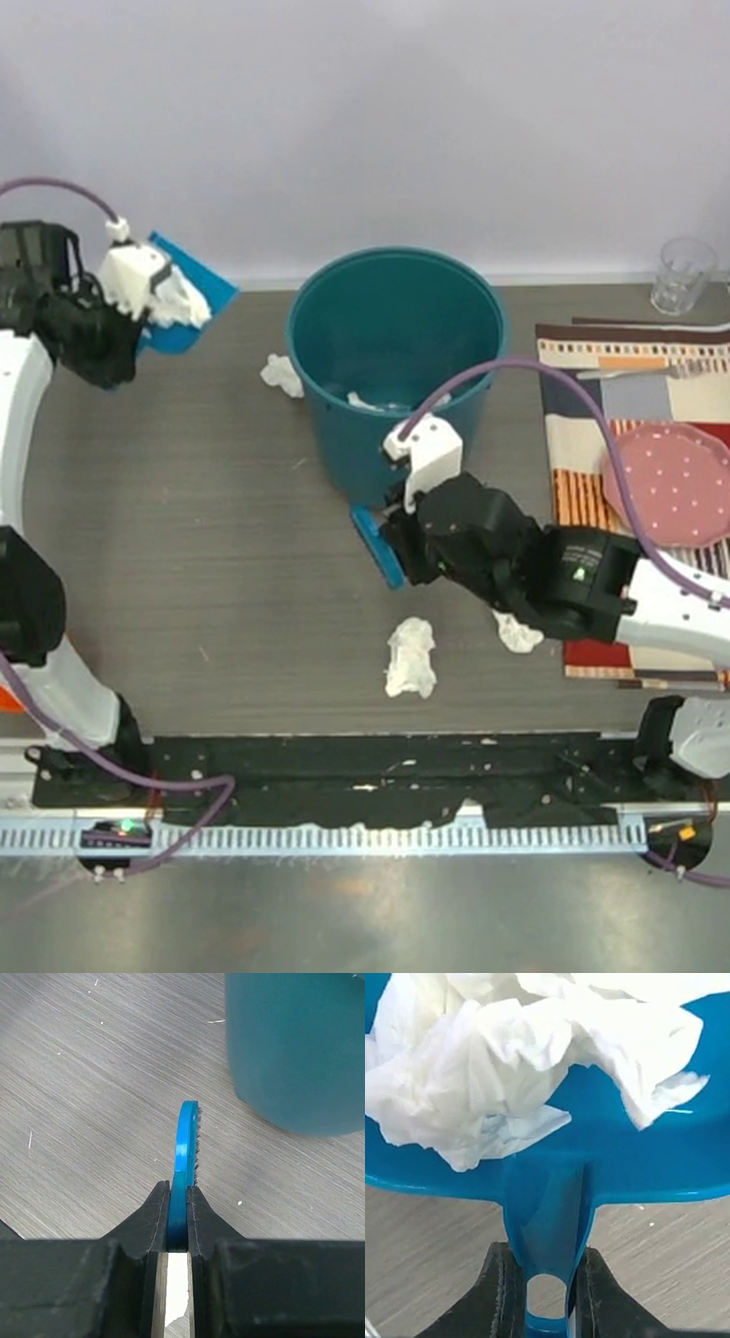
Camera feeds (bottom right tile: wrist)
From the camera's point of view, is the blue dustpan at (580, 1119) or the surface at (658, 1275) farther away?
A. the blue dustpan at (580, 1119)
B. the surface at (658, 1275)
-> B
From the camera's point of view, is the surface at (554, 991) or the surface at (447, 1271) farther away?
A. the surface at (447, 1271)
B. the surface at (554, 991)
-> A
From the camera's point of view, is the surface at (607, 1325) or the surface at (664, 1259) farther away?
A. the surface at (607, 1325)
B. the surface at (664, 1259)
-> B
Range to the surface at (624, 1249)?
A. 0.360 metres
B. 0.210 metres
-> A
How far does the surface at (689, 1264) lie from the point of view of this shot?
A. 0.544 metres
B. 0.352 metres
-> B
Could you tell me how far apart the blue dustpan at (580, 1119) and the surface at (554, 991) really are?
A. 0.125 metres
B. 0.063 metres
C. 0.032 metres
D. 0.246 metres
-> C
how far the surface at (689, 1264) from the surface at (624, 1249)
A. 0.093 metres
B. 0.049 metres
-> B
